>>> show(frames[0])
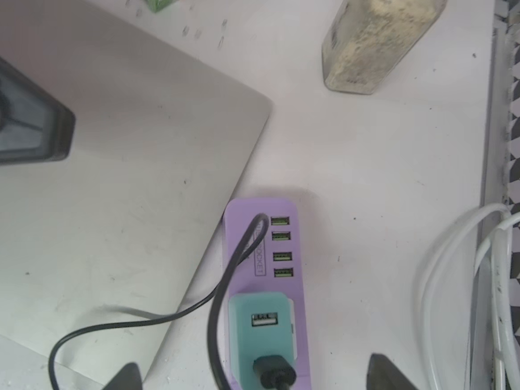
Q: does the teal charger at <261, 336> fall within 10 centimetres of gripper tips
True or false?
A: true
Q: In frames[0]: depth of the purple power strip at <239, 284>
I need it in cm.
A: 19.0
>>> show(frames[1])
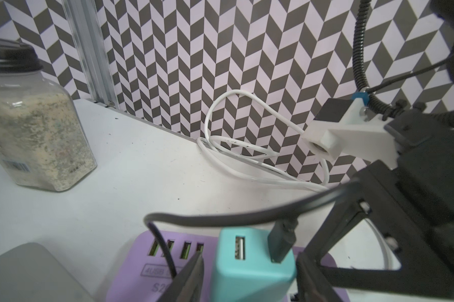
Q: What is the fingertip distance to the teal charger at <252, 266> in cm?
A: 1.7
